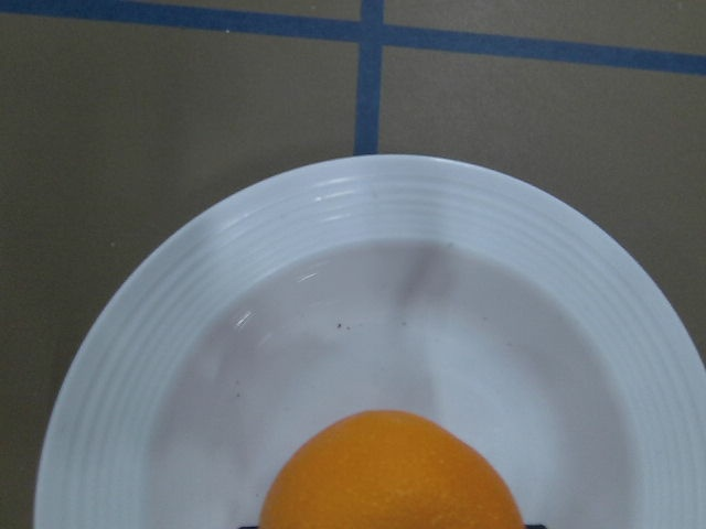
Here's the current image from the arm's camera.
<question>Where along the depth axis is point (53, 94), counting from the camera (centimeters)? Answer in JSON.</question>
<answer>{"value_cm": 20.4}</answer>
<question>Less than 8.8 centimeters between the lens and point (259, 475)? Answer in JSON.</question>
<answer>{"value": false}</answer>
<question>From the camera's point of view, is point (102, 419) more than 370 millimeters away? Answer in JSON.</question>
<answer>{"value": false}</answer>
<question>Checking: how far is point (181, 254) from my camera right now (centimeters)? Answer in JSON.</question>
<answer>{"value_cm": 16.7}</answer>
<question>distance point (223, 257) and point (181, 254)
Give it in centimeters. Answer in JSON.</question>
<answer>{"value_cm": 1.3}</answer>
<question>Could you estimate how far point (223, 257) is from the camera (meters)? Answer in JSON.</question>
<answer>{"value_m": 0.170}</answer>
